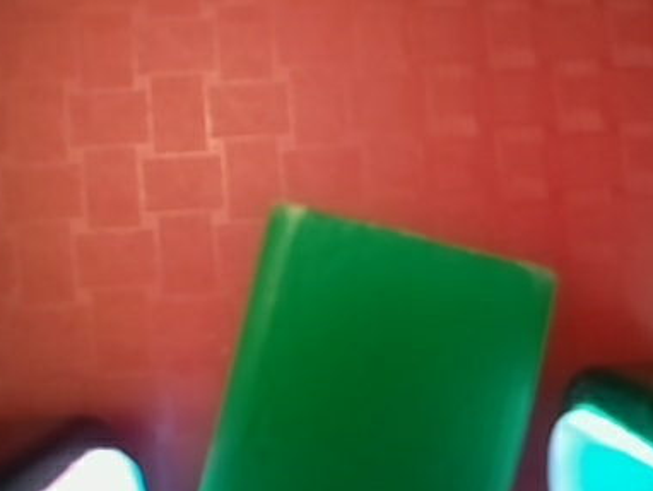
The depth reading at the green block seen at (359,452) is 2.3 inches.
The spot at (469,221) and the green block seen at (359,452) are 1.2 inches apart.
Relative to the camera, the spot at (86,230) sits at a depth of 2.7 inches.
